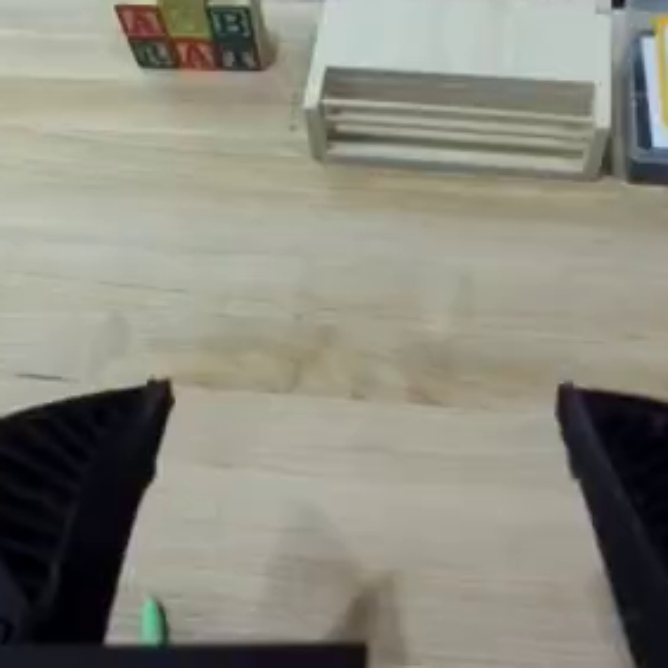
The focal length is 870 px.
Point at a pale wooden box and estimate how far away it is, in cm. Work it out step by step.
Pixel: (458, 72)
Edge pixels: (310, 70), (610, 86)
Apparent size = √((610 - 310)² + (86 - 70)²) = 300 px
Actual size ≈ 18.4 cm
Distance = focal length × actual size / apparent size = 870 × 18.4 / 300 = 53.4 cm
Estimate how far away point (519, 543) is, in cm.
45.1
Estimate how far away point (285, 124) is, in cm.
59.2
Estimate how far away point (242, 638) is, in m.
0.439
